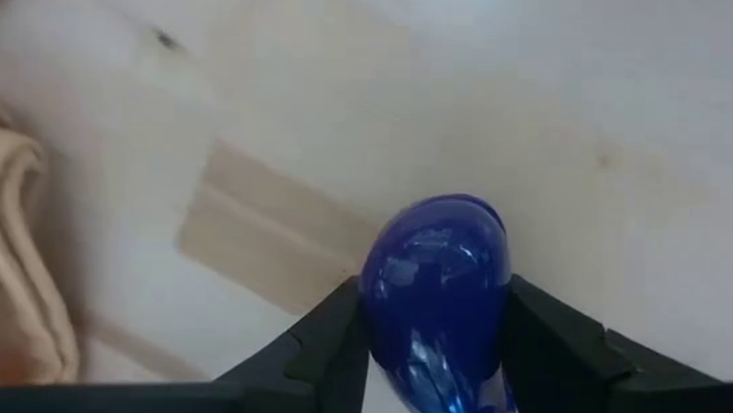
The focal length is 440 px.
<question>Estimate the real-world distance between the spot at pixel (680, 106) and the spot at pixel (173, 259). Report lengths in inches. Round it.</question>
<answer>6</answer>
<question>Where along the depth axis is the spot at pixel (654, 196), counting from the camera in inches? Round it.</question>
<answer>4</answer>
<question>3.1 inches — is the spot at pixel (704, 200) closer than that to the camera?</question>
<answer>No</answer>
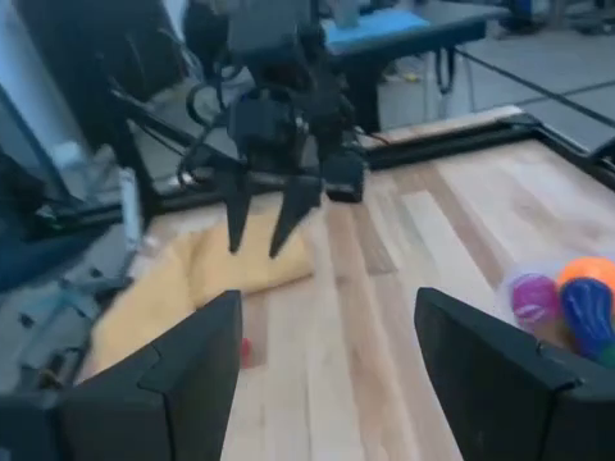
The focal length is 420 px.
<question>Estimate the real-world distance between the spot at pixel (345, 78) and the spot at pixel (45, 150). Report lengths in inches. Round it.</question>
<answer>56</answer>
<question>Where along the depth axis is the spot at pixel (141, 223), counting from the camera in inches? Round it.</question>
<answer>29</answer>
<question>2 inches — is the spot at pixel (229, 384) closer than that to the camera?</question>
<answer>No</answer>
